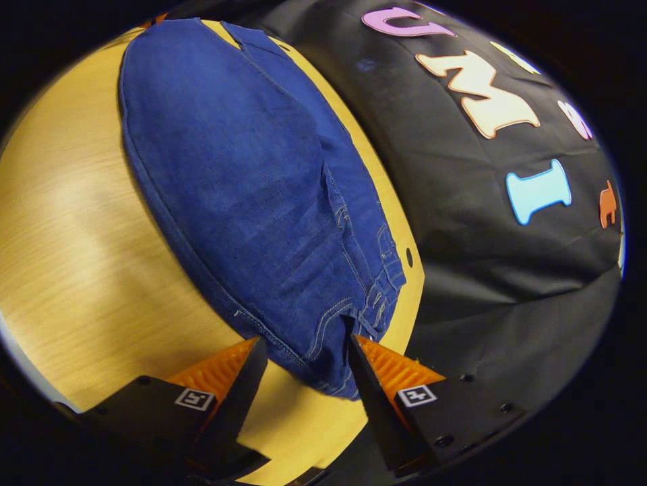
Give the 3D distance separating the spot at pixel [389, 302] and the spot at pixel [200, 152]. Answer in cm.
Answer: 32.1 cm
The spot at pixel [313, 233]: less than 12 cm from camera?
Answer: no
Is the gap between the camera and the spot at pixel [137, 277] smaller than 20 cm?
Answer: yes
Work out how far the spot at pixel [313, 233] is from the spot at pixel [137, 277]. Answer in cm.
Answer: 15.2 cm
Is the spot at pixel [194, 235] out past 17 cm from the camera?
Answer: no
